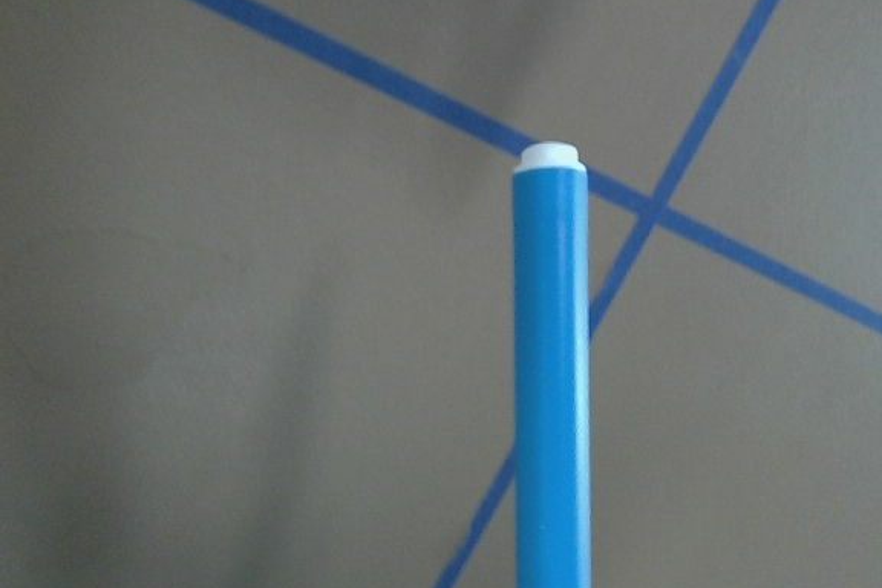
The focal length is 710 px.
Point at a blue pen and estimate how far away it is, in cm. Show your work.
Position in the image: (548, 176)
Edges: (516, 399), (587, 398)
Apparent span = √((587 − 516)² + (399 − 398)²) = 71 px
Physical span ≈ 1.4 cm
Depth = focal length × physical span / apparent span = 710 × 1.4 / 71 = 14.0 cm
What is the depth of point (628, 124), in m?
0.310
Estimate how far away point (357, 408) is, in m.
0.316
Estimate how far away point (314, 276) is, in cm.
28.9
